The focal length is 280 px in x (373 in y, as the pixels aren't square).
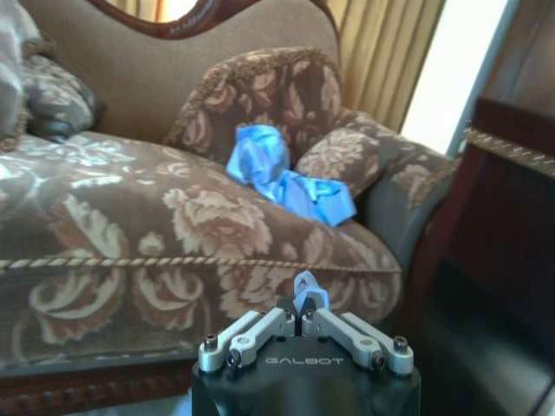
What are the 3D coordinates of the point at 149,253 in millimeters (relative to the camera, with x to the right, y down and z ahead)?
(-259, 63, 551)

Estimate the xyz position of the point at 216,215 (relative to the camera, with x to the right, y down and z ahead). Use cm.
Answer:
(-15.9, 0.9, 68.5)

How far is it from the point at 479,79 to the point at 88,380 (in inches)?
92.58

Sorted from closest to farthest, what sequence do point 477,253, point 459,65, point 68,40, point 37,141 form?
point 477,253 → point 37,141 → point 68,40 → point 459,65

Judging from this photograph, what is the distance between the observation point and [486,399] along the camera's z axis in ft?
1.15

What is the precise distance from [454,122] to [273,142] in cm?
160.7

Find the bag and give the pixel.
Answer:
(305,287)

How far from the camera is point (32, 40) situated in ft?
3.00

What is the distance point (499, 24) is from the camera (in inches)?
70.60

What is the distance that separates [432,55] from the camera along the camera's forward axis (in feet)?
7.52

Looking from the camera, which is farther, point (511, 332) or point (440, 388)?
point (440, 388)

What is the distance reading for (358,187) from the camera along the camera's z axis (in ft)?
3.45

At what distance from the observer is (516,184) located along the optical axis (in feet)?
1.14

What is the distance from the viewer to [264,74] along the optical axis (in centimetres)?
121.9

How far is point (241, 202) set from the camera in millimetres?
799

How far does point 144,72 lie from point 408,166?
3.650 ft

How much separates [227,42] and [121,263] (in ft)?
3.49

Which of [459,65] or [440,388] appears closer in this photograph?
[440,388]
